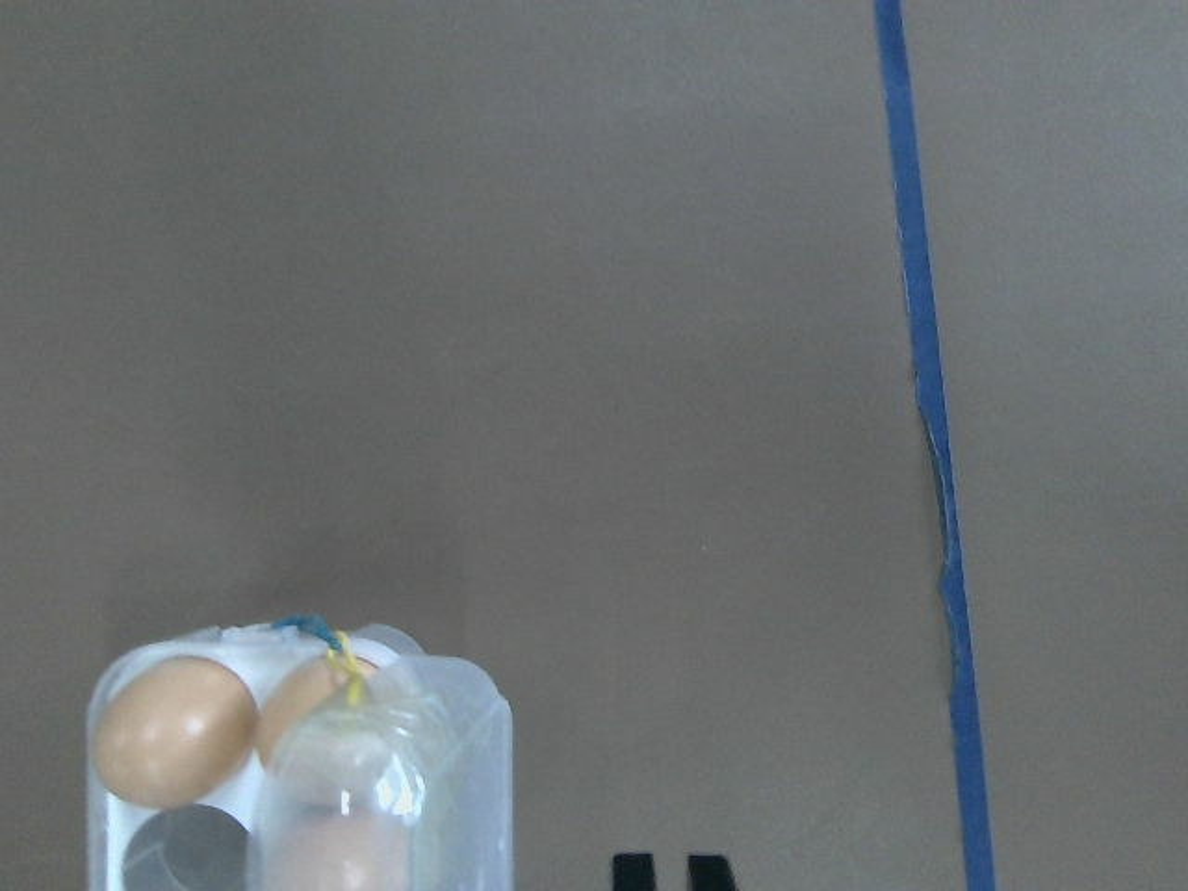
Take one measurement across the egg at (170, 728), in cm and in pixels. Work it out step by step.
True size ≈ 4.2 cm
Edge pixels: (132, 680), (217, 788)
Apparent size = √((217 − 132)² + (788 − 680)²) = 137 px
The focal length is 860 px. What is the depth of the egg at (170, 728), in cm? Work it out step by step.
Depth = focal length × true size ÷ apparent size = 860 × 4.2 ÷ 137 = 26.4 cm
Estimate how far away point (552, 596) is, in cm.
30.7
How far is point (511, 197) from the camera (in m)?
0.309
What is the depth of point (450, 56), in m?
0.309
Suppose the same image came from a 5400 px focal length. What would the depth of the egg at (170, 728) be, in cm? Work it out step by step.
Depth = focal length × true size ÷ apparent size = 5400 × 4.2 ÷ 137 = 165.5 cm
